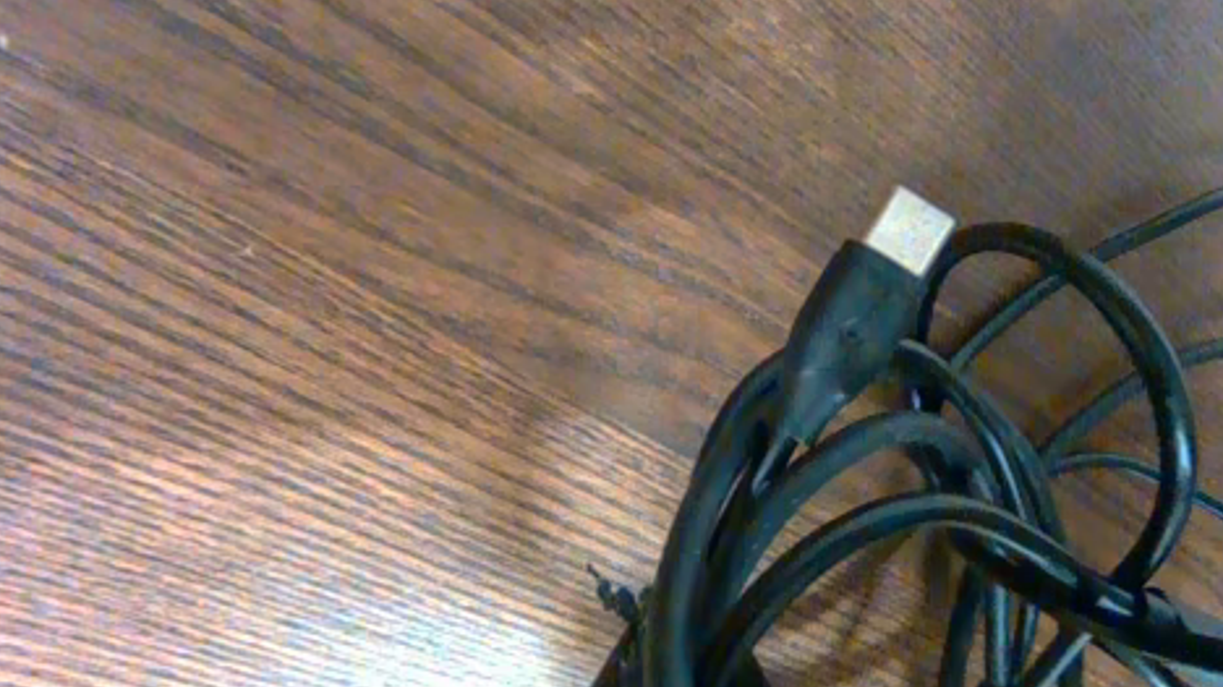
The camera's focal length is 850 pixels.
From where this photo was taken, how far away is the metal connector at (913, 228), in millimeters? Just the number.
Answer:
89
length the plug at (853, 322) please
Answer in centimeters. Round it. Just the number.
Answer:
3
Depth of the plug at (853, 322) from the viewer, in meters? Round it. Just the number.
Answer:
0.09
